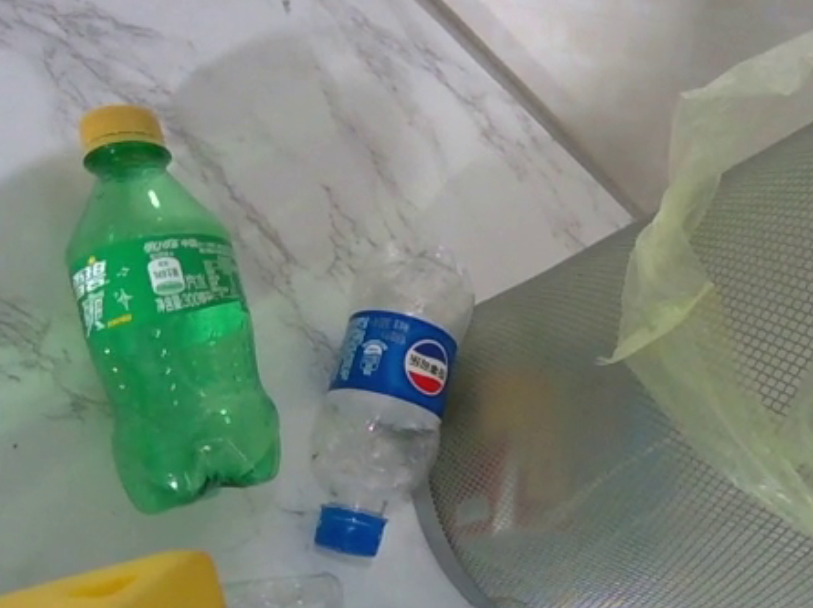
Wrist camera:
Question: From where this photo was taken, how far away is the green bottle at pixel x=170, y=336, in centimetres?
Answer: roughly 26.1 cm

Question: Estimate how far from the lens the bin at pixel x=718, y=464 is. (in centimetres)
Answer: roughly 24.7 cm

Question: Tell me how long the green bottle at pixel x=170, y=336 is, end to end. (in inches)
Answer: roughly 6.2 in

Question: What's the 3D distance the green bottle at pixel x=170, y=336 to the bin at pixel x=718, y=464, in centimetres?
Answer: roughly 20.2 cm

